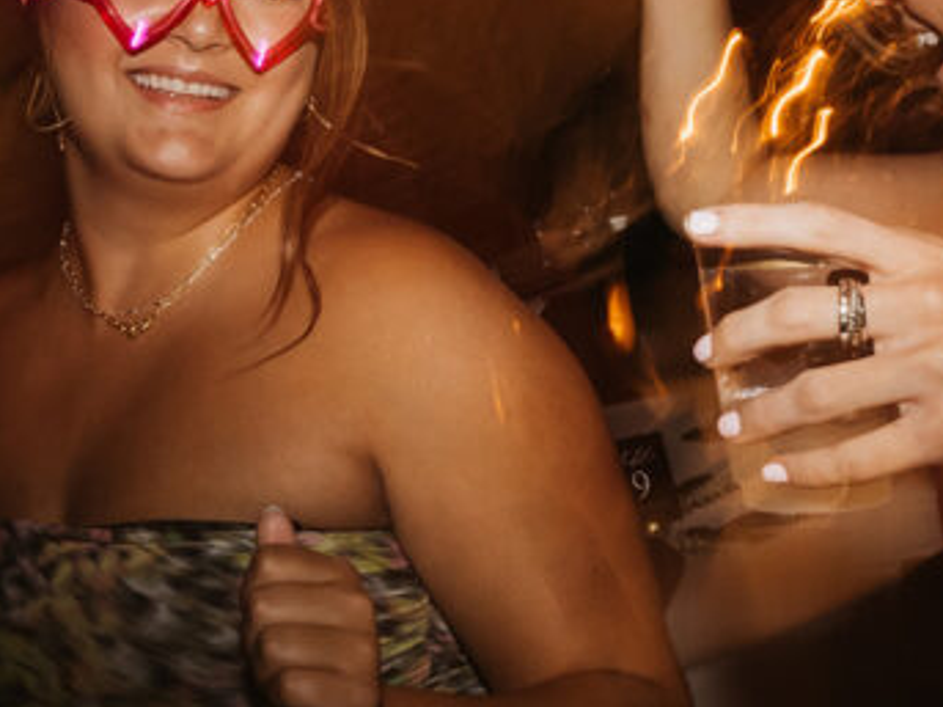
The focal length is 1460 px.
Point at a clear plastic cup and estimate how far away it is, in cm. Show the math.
Position in the image: (771, 372)
Endpoints: (740, 248), (817, 513)
Size in the image = √((817 - 740)² + (513 - 248)²) = 276 px
Physical size ≈ 9.5 cm
Depth = focal length · physical size / size in the image = 1460 · 9.5 / 276 = 50.3 cm
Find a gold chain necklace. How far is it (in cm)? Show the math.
Position in the image: (188, 279)
Endpoints: (78, 306), (298, 177)
Size in the image = √((298 - 78)² + (306 - 177)²) = 255 px
Physical size ≈ 13.6 cm
Depth = focal length · physical size / size in the image = 1460 · 13.6 / 255 = 77.9 cm
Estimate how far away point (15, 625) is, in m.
0.715
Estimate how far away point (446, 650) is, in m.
0.721
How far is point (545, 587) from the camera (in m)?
0.689
